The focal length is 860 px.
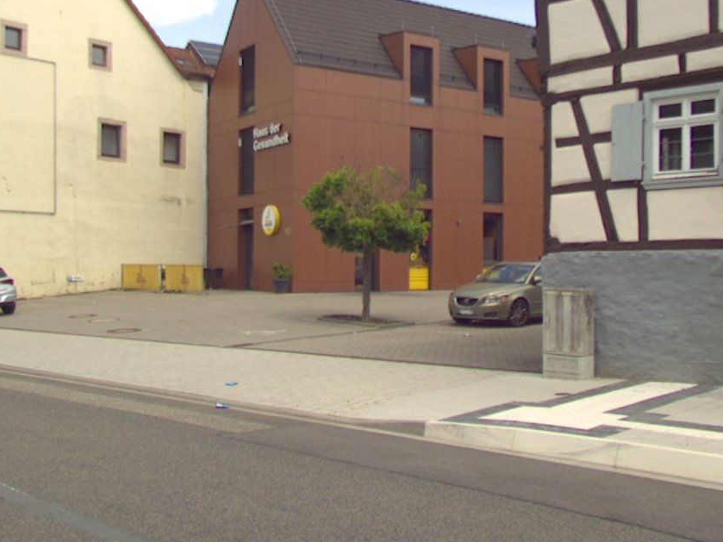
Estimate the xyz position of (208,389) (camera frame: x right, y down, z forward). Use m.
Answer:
(-2.16, 1.61, 12.13)

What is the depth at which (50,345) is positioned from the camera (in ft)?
61.9

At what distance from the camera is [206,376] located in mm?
13514

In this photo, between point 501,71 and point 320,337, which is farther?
point 501,71

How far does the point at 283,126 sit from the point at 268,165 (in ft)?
5.19

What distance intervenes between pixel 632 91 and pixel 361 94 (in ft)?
63.7

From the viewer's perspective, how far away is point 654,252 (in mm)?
10973

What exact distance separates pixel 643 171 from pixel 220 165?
24270 mm

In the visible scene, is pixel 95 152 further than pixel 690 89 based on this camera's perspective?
Yes

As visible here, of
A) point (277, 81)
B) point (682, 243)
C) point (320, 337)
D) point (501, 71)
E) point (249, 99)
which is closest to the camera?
point (682, 243)

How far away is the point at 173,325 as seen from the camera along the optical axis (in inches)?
870

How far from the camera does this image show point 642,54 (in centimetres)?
1102

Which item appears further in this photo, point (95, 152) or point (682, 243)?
point (95, 152)

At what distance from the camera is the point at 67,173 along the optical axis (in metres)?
30.0

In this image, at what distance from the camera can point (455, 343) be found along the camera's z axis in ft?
58.3

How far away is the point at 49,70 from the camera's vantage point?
29631mm

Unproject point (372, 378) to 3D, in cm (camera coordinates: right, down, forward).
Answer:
(16, 155, 1282)

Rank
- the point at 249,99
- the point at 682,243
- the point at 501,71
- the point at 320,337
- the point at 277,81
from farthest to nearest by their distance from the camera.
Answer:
the point at 501,71 → the point at 249,99 → the point at 277,81 → the point at 320,337 → the point at 682,243

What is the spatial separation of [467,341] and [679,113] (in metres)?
8.15

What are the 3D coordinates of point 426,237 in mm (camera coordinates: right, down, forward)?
(1518, -776, 20134)

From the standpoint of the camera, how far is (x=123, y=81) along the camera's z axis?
31.7 meters

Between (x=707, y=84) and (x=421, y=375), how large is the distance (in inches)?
221

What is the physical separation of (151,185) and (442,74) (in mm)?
12002
